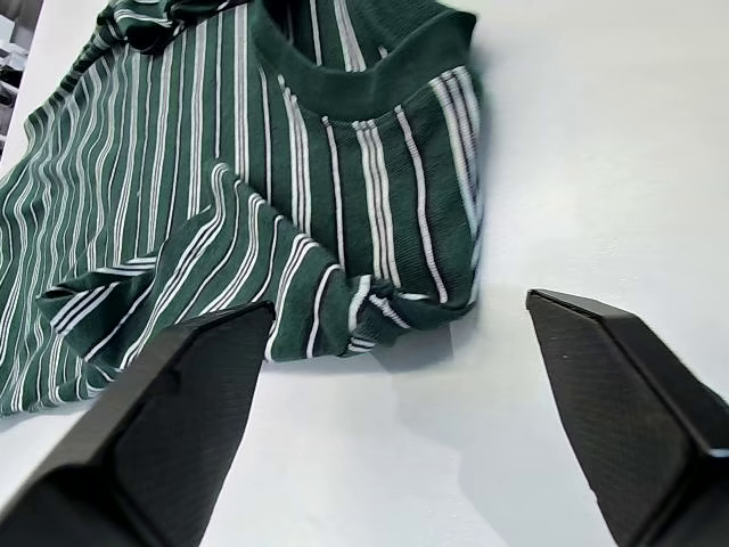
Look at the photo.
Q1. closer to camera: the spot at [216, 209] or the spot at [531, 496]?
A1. the spot at [531, 496]

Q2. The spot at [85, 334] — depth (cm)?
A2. 21.7 centimeters

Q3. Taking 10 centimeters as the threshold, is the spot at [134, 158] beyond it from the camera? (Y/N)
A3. Y

